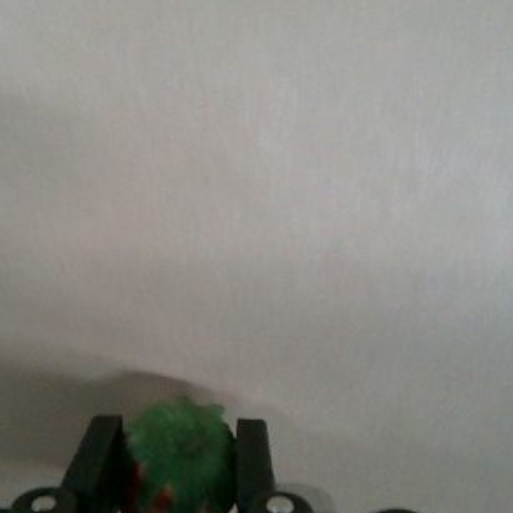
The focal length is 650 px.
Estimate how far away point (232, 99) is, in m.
0.16
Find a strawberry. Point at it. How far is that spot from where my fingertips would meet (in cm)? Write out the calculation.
Where the fingertips would meet: at (177, 481), depth ~ 16.4 cm
Strawberry: at (177, 495), depth ~ 13.5 cm
Forward = object depth - fingertip depth = 13.5 - 16.4 = -2.9 cm
Right of the fingertips ~ 0.2 cm
Down from the fingertips ~ -0.8 cm
Distance = sqrt(forward**2 + right**2 + down**2) = sqrt((-2.9)**2 + 0.2**2 + (-0.8)**2) = 3.0 cm
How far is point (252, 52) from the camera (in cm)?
15.8
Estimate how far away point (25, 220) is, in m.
0.16
